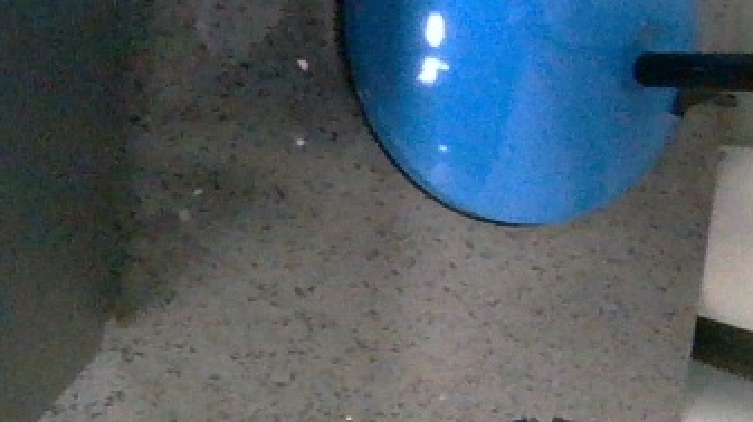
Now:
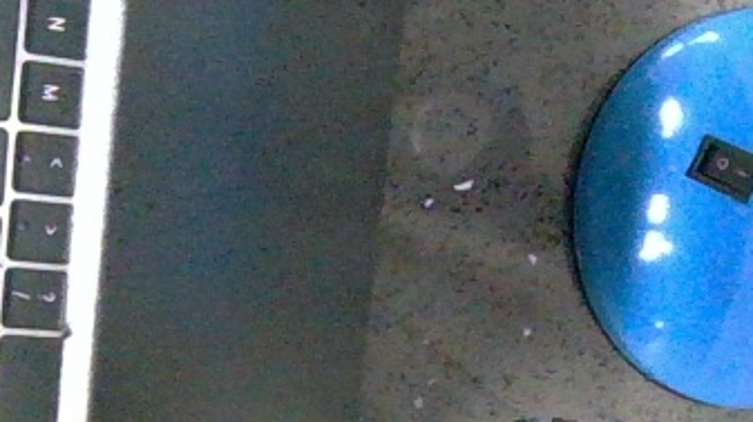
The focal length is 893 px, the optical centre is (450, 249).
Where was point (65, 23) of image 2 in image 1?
out of view
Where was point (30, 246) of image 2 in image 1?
out of view
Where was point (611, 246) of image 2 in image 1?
[383, 46]
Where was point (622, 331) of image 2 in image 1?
[398, 138]
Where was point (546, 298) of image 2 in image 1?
[319, 106]
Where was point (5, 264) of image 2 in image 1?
out of view
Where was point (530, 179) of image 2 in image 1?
out of view
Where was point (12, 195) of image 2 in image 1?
out of view
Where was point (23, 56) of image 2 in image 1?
out of view
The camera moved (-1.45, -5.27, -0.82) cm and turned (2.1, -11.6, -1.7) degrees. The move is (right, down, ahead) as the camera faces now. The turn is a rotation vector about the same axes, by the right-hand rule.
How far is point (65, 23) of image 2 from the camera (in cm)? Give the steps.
In image 1: out of view, so can't triangulate
Depth ≈ 24.6 cm
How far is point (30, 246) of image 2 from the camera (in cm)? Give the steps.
In image 1: out of view, so can't triangulate
Depth ≈ 24.9 cm
